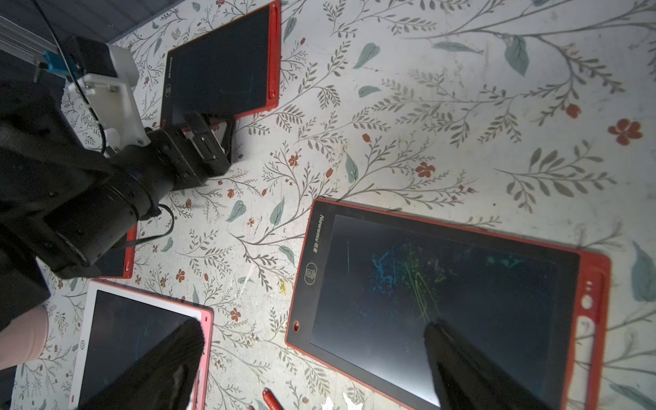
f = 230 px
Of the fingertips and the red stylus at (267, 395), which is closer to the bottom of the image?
the red stylus at (267, 395)
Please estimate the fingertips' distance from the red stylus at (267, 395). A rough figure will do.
approx. 203 mm
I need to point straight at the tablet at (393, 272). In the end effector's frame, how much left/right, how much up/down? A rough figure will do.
66 mm right / 57 mm down
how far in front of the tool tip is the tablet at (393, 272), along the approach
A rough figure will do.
approx. 96 mm
